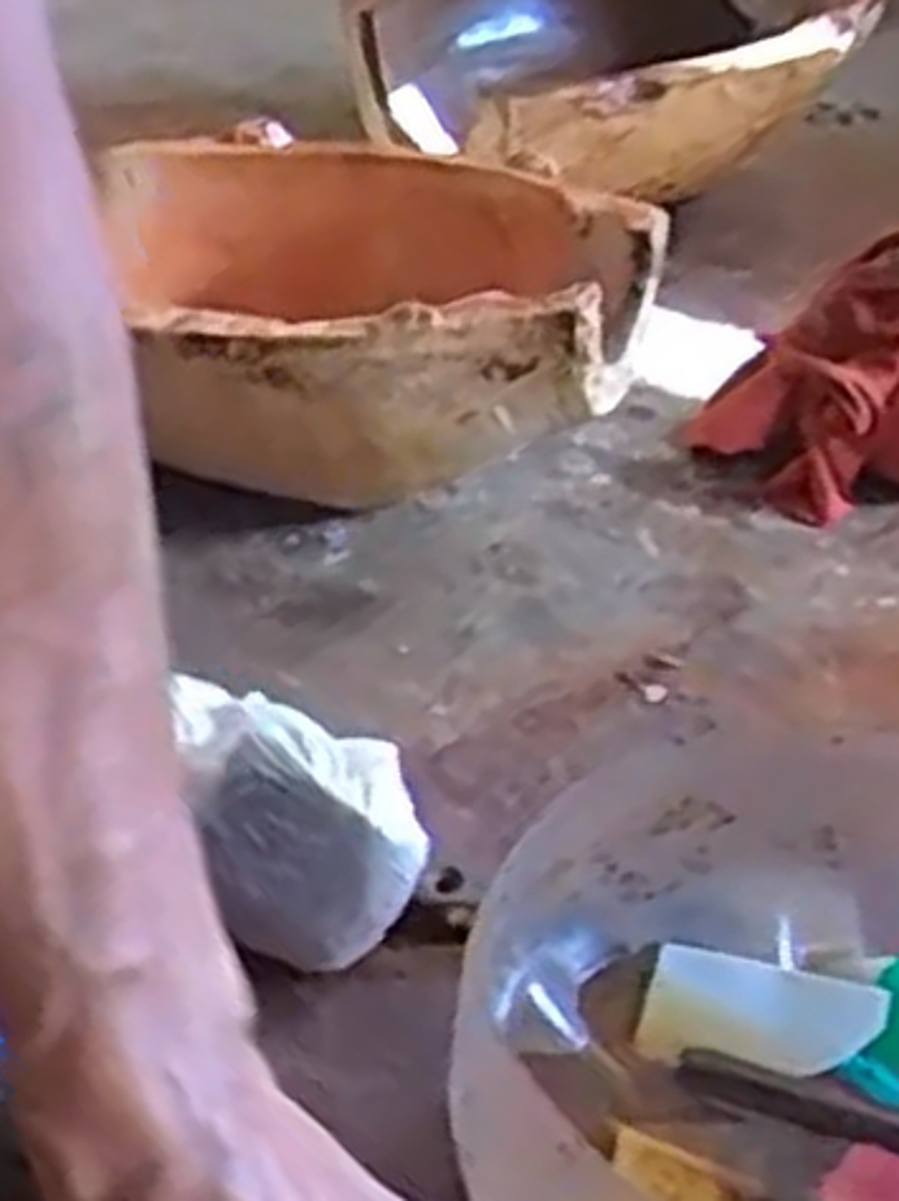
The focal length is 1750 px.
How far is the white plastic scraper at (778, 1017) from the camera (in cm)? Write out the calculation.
Endpoints: (647, 988), (879, 1035)
Actual span ≈ 8.6 cm
Span in pixels = √((879 − 647)² + (1035 − 988)²) = 237 px
Depth = focal length × actual span / span in pixels = 1750 × 8.6 / 237 = 63.5 cm
